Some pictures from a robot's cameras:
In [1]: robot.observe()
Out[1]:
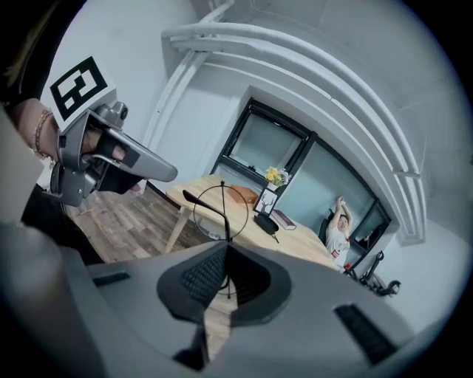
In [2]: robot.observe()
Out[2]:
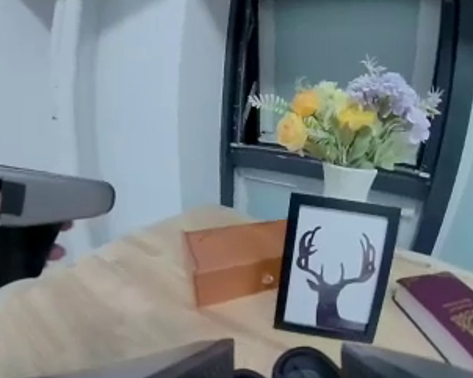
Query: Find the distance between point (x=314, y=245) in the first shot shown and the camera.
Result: 771 mm
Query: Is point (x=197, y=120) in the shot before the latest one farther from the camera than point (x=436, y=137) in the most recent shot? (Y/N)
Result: Y
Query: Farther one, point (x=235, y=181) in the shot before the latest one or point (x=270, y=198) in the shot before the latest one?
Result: Point (x=235, y=181) in the shot before the latest one
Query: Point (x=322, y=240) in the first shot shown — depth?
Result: 1059 mm
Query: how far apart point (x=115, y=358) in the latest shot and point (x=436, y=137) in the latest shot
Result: 1001 mm
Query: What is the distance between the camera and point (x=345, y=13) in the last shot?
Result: 838 mm
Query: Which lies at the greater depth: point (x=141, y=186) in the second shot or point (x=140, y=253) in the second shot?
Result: Point (x=141, y=186) in the second shot
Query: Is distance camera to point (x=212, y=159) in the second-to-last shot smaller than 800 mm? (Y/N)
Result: N
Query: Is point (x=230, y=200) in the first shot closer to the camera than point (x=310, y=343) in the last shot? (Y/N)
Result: N
